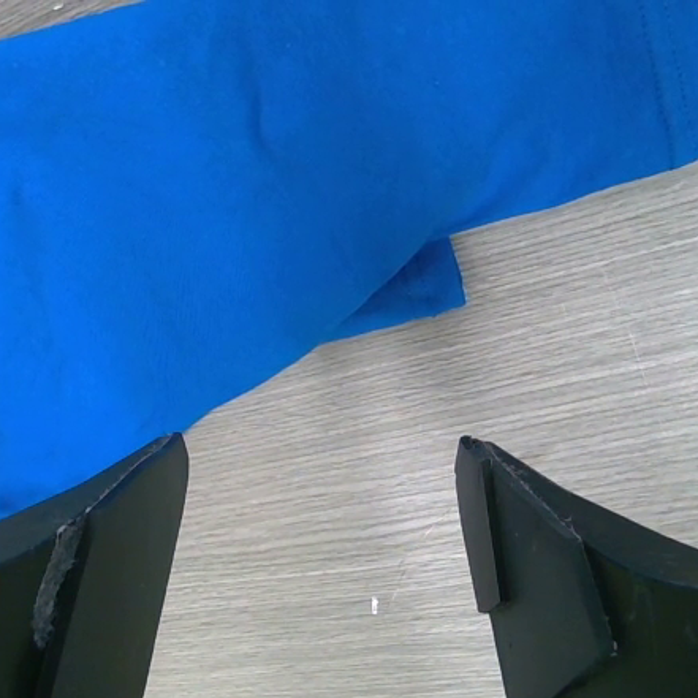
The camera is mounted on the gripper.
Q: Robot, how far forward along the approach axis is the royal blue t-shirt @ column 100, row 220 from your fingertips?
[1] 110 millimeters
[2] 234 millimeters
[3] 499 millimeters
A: [1]
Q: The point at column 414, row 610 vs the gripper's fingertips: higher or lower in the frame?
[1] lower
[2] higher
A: [1]
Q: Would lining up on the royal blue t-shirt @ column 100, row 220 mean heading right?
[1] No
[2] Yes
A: [1]
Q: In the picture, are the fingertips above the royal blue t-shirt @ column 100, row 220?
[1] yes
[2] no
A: [2]
